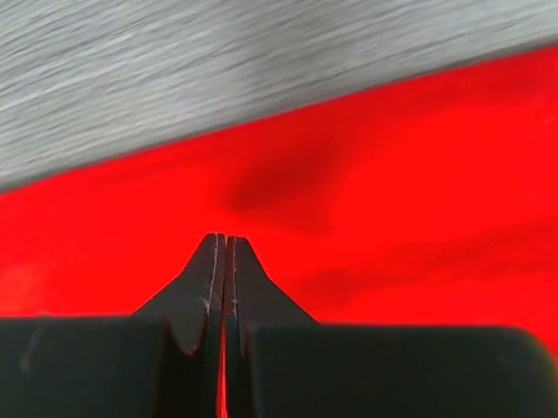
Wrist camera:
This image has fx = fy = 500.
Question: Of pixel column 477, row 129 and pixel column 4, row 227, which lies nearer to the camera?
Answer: pixel column 477, row 129

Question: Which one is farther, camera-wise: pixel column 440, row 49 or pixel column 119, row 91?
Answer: pixel column 119, row 91

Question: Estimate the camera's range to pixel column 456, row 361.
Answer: approx. 1.4 in

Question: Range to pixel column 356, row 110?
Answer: approx. 5.6 in

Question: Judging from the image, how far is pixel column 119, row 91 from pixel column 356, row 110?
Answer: approx. 3.0 in

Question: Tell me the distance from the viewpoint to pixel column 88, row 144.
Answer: approx. 6.7 in

